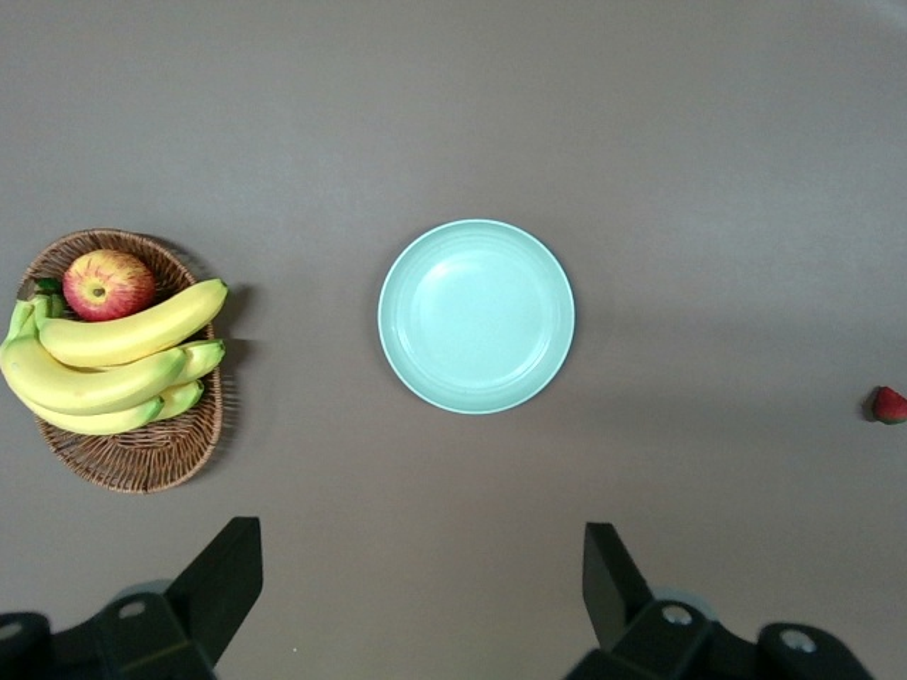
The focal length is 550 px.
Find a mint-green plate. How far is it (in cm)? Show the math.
Pixel: (476, 298)
Edge pixels: (379, 316), (573, 316)
Span in pixels = 573 - 379 = 194 px
Actual span ≈ 19.8 cm
Distance = focal length · actual span / span in pixels = 550 · 19.8 / 194 = 56.1 cm
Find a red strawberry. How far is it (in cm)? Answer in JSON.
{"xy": [883, 410], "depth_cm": 57.8}
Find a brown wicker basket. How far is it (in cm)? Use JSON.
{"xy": [149, 459], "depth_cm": 59.8}
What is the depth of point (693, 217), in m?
0.562
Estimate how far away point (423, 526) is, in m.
0.622
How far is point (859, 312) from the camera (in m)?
0.576
